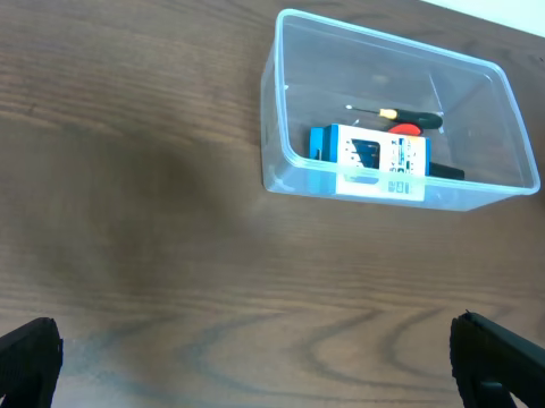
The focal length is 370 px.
Operator: Depth-wise, which is further back, the surface at (424, 339) or the surface at (521, 305)?
Robot: the surface at (521, 305)
Operator: The surface at (405, 59) or the surface at (152, 223): which one is farther away from the camera?
Robot: the surface at (405, 59)
Operator: quick q: the surface at (332, 112) under 15 inches from the cam? Reply YES or NO.
Robot: NO
Operator: What distance separates the surface at (223, 30) from the camera? Round it.
Robot: 19 inches
Operator: Checking: how far is the surface at (496, 202) from my camera right now? Round it.
Robot: 21 inches
Operator: What is the distance between the surface at (223, 30) and the surface at (496, 202), measured point to point? Round it.
Robot: 18 inches
Operator: How far is the surface at (332, 112) to the surface at (424, 339)? Round it.
Robot: 12 inches
Operator: Now find how far the surface at (152, 223) is from the surface at (521, 305). Round it.
Robot: 18 inches
